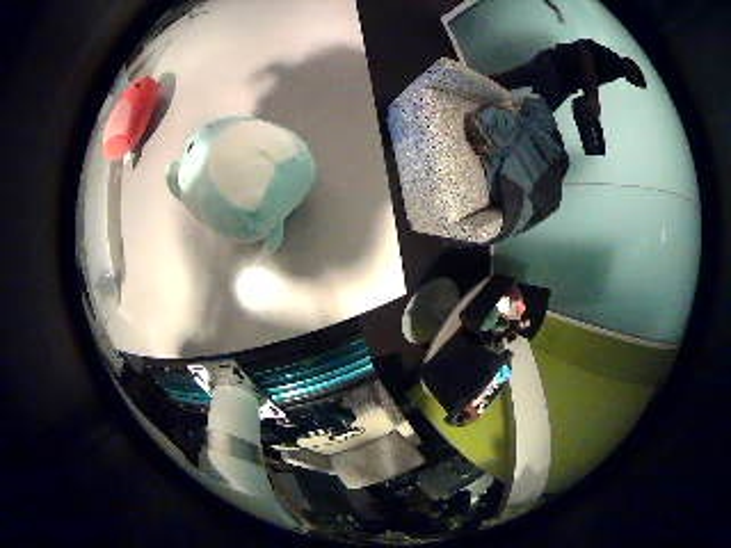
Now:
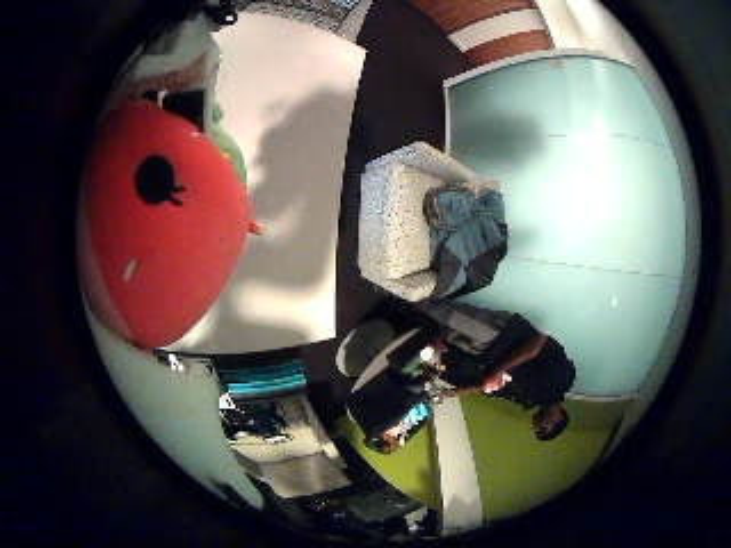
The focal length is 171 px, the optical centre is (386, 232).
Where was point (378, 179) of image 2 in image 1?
[408, 113]
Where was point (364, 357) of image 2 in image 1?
[433, 321]
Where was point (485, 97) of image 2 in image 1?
[488, 20]
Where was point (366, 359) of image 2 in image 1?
[436, 323]
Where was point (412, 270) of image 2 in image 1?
[473, 208]
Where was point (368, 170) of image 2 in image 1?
[393, 110]
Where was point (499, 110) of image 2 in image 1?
[505, 32]
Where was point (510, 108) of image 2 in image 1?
[516, 27]
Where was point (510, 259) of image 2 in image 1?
[568, 186]
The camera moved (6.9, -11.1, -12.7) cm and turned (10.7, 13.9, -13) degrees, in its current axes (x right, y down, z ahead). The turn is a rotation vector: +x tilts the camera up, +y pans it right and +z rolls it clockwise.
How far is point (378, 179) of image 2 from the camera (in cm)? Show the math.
In image 1: (408, 113)
Lens distortion: too large to triangulate
Depth by eye ≈ 103.2 cm
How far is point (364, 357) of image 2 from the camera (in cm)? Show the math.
In image 1: (433, 321)
Lens distortion: too large to triangulate
Depth by eye ≈ 133.9 cm
